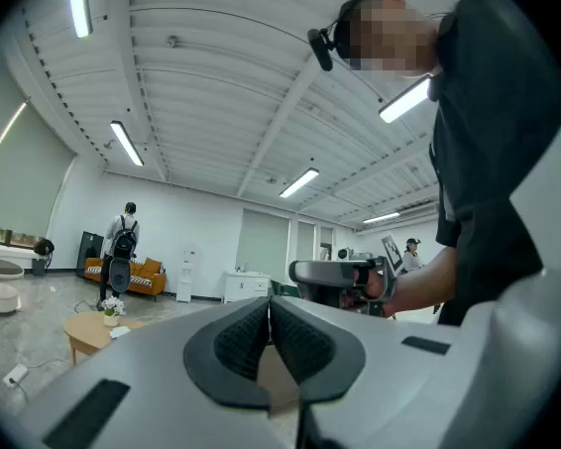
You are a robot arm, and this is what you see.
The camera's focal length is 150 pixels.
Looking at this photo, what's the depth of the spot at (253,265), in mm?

That's 4006 mm.

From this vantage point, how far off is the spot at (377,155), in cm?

It's about 228.0 cm away.

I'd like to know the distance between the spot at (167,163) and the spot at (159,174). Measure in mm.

My estimate is 669 mm.

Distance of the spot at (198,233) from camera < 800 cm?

yes

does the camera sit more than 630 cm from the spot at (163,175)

no

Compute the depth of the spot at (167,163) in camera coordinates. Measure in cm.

The depth is 275.2 cm.

